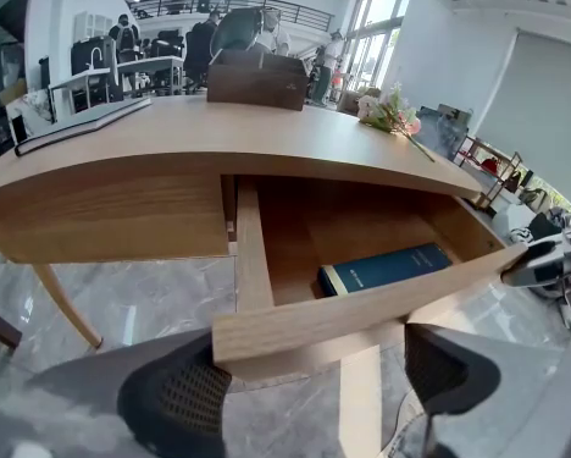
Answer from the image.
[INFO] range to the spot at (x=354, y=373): 358 millimeters.
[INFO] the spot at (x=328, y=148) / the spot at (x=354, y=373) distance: 491 millimeters.
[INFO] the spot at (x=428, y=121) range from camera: 1594 millimeters.
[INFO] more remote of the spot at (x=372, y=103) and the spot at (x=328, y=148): The spot at (x=372, y=103).
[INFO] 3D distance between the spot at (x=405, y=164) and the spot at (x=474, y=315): 792 millimeters.
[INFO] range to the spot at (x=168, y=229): 173 millimeters.
